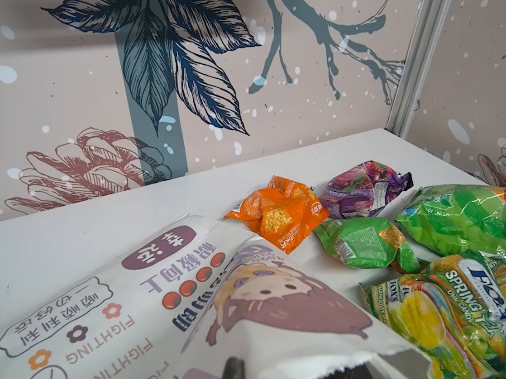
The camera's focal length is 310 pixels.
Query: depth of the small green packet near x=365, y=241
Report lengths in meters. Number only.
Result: 0.401
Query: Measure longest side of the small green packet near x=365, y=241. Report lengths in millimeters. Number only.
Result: 119
